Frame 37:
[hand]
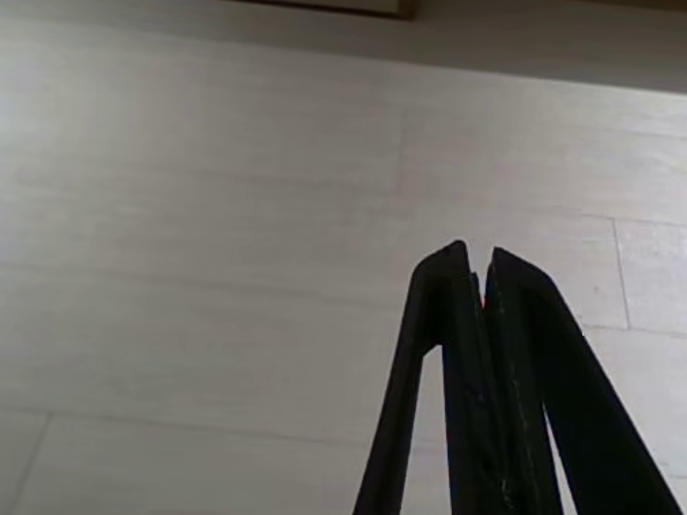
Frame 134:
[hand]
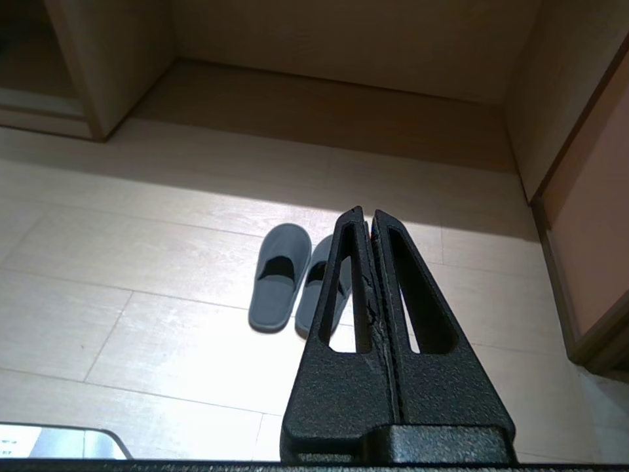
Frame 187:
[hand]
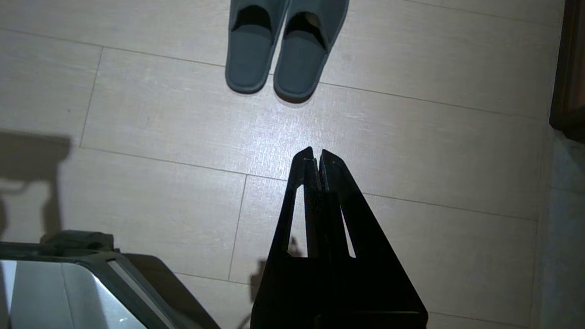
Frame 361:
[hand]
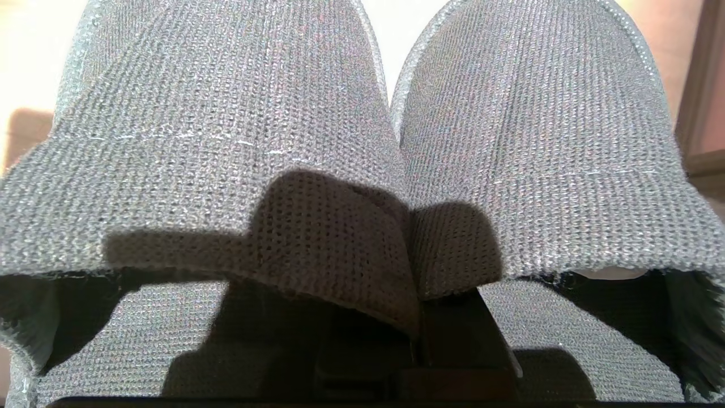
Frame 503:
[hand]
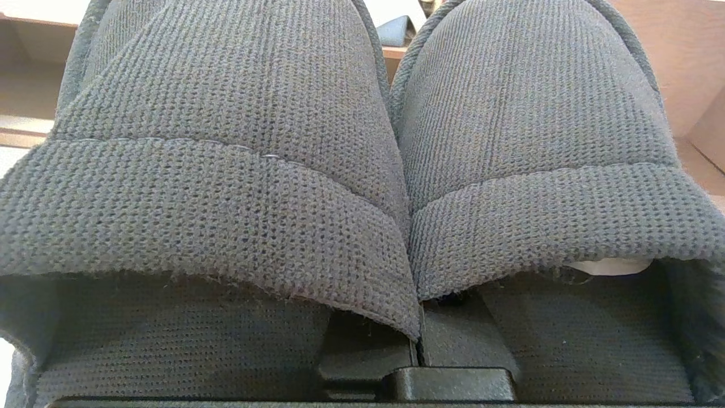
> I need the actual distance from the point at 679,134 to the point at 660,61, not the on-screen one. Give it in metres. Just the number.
0.37
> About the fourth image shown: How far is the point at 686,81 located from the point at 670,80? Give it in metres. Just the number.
0.03
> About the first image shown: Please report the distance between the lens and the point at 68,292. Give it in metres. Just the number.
1.00
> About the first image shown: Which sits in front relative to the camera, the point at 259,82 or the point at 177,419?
point at 177,419
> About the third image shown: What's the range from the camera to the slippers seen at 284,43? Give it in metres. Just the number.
0.61
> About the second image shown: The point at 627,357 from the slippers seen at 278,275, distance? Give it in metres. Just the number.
0.69
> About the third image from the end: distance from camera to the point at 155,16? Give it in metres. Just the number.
0.62
